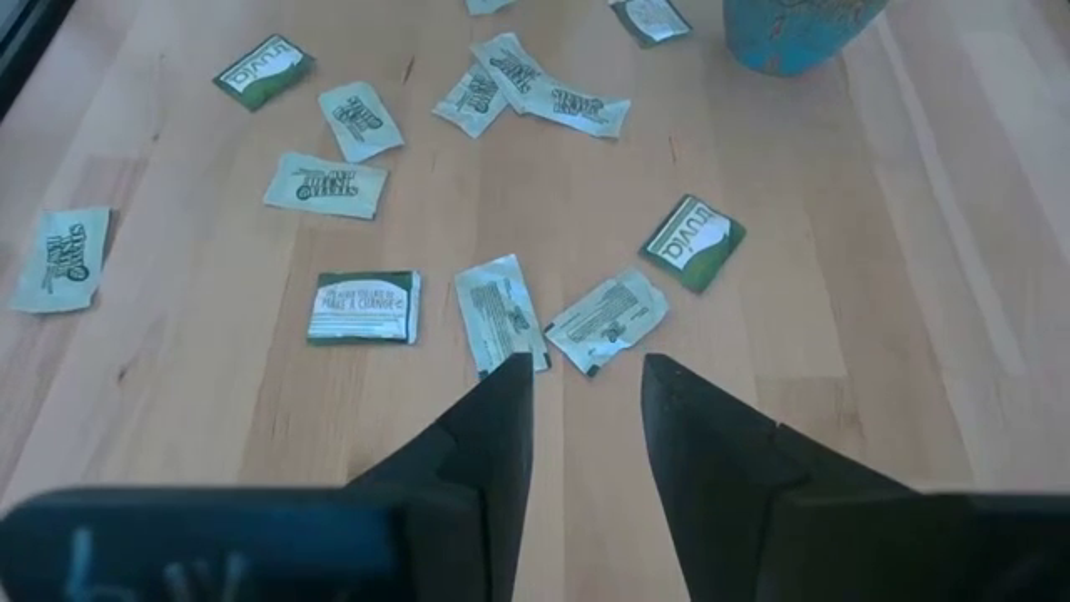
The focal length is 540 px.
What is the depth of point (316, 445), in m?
0.241
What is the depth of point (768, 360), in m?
0.268
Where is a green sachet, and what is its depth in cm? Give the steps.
Pixel: (61, 273)
Edge pixels: (33, 253), (100, 266)
Apparent size = sqrt((100 - 33)**2 + (266 - 253)**2) = 68 px
Actual size ~ 3.6 cm
Depth = focal length * actual size / apparent size = 540 * 3.6 / 68 = 28.6 cm
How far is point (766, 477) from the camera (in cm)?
6.1
